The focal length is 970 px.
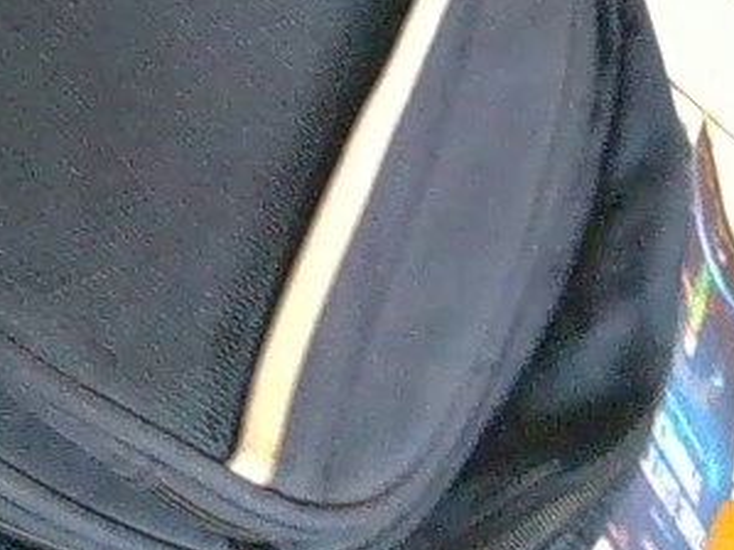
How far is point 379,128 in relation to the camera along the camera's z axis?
0.21 m

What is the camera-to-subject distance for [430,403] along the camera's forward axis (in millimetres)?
223

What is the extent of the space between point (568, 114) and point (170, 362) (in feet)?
0.50

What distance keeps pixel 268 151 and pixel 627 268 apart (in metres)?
0.14

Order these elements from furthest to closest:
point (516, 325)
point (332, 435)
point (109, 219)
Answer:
point (516, 325), point (332, 435), point (109, 219)

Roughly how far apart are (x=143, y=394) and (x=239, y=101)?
62 millimetres

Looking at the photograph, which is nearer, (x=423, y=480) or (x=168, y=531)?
(x=168, y=531)

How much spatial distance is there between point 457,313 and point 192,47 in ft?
0.30

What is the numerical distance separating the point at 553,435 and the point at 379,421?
3.02 inches

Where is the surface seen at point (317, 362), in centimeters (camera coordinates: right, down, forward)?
(-1.0, 1.7, 19.5)

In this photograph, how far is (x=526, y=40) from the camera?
0.26 metres

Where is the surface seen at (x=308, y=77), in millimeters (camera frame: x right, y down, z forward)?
(-13, -43, 207)

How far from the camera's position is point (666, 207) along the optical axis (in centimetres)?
30.4

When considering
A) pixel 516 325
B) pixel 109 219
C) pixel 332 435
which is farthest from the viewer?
pixel 516 325

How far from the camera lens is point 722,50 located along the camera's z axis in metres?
0.61

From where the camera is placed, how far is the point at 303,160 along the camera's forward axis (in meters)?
0.20

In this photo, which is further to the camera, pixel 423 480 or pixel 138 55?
pixel 423 480

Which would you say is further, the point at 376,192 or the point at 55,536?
the point at 376,192

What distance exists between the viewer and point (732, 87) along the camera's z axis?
0.62 m

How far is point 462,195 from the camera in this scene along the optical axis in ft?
0.78

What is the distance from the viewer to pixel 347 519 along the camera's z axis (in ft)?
0.66

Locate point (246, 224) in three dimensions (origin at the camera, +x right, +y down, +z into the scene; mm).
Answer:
(-24, -10, 190)

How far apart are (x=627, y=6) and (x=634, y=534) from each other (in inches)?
9.01
